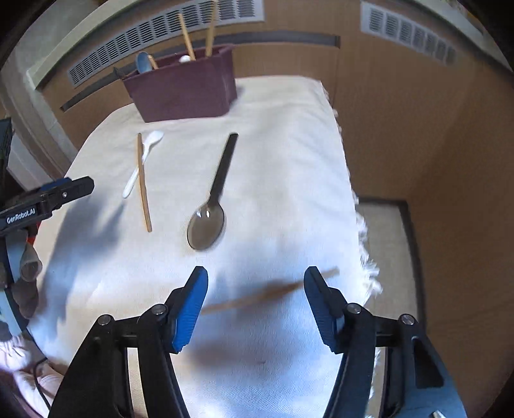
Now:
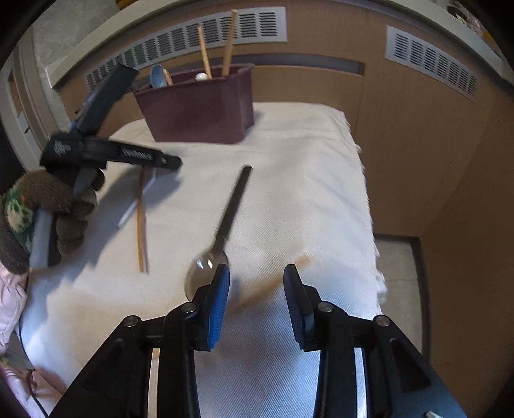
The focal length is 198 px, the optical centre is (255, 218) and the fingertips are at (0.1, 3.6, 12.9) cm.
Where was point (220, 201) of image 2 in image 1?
[212, 164]
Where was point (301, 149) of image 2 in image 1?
[282, 116]
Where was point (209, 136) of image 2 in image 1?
[196, 111]
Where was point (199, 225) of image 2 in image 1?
[195, 186]
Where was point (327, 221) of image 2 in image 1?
[309, 172]
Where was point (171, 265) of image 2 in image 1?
[174, 222]
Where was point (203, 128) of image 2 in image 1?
[190, 105]
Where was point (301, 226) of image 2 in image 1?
[285, 177]
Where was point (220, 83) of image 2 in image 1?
[203, 64]
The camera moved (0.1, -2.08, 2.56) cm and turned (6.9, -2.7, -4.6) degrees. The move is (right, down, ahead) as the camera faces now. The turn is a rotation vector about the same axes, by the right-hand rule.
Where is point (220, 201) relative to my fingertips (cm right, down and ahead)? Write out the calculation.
Match in image 1: (212, 164)
Lens distortion: too large to triangulate
Depth ≈ 20.2 cm
Right of the camera = (x - centre x) × depth / focal length = (220 - 255) × 20.2 / 198 = -3.6 cm
Down from the camera = (y - centre y) × depth / focal length = (201 - 218) × 20.2 / 198 = -1.7 cm
Offset = (right, down, depth) - fingertips = (-3.6, -1.7, 20.2) - (0.1, 3.6, 12.9) = (-3.7, -5.3, 7.3) cm
Would the fingertips close on that exact spot? no
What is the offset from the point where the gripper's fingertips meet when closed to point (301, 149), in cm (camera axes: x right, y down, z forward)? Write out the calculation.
Match in image 1: (282, 116)
Lens distortion: too large to triangulate
Depth ≈ 23.5 cm
Right of the camera ≈ 5.8 cm
Down from the camera ≈ -8.6 cm
Offset = (right, down, depth) - fingertips = (5.8, -8.6, 23.5) - (0.1, 3.6, 12.9) = (5.7, -12.2, 10.6) cm
Would the fingertips close on that exact spot? no
